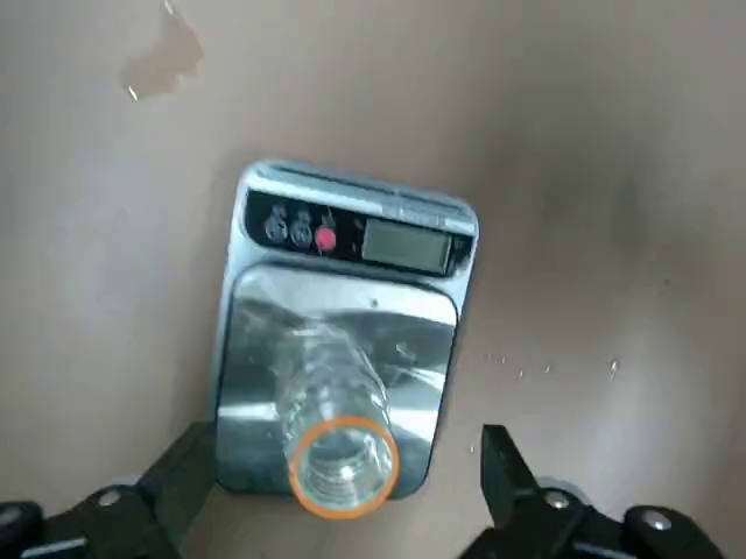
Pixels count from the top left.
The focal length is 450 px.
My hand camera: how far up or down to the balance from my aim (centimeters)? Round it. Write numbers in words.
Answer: up by five centimetres
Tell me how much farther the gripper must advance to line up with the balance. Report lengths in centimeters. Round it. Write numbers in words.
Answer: twelve centimetres
